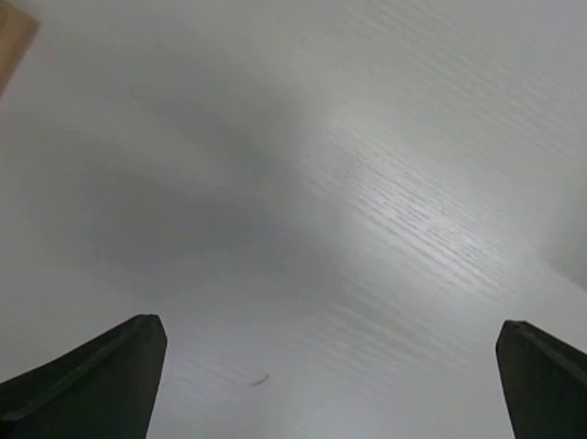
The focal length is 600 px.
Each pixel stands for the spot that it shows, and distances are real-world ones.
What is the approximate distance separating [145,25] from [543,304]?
248 mm

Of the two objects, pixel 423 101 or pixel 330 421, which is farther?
pixel 330 421

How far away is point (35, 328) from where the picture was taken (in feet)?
1.016

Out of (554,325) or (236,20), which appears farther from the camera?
(554,325)

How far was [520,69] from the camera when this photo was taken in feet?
0.977

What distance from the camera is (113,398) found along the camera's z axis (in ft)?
0.392

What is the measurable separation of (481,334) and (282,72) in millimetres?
172

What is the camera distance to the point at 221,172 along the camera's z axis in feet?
0.988

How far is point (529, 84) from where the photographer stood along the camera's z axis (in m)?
0.299

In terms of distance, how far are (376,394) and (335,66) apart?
0.173 metres

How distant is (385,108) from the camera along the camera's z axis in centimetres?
29.9

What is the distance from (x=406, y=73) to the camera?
0.974 ft

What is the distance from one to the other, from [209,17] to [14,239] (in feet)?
0.473

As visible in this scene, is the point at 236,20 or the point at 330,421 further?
the point at 330,421

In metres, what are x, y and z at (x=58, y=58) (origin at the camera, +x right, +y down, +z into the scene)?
(-0.110, -0.076, 0.294)

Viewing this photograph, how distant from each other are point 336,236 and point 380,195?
0.101ft

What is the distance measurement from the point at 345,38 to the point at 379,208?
8.5 centimetres

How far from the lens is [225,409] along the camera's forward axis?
31.7cm

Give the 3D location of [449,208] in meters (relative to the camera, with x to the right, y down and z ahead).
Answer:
(0.081, -0.005, 0.306)

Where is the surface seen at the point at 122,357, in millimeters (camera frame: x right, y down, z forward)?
(-35, 29, 125)

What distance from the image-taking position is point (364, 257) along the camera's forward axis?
0.308m
